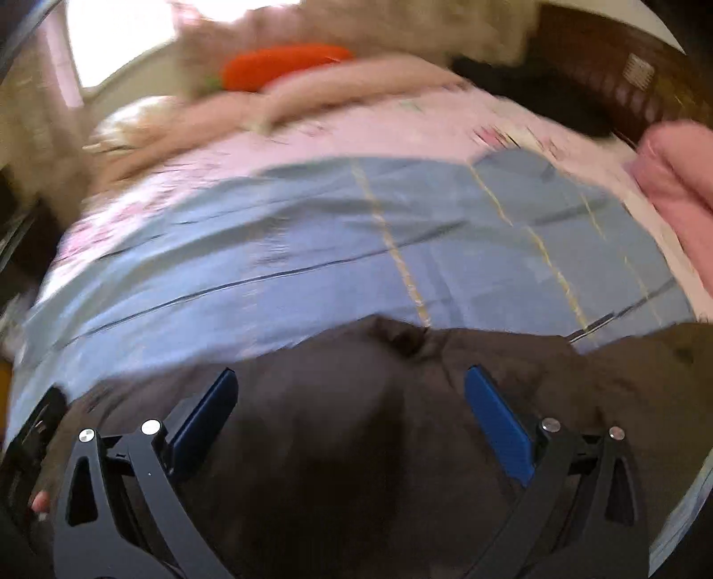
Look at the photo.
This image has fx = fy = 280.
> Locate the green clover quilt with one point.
I can't find the green clover quilt in this picture.
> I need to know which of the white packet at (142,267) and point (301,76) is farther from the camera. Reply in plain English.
The camera can't see the white packet from here.
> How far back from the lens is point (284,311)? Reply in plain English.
Roughly 24.1 cm from the viewpoint.
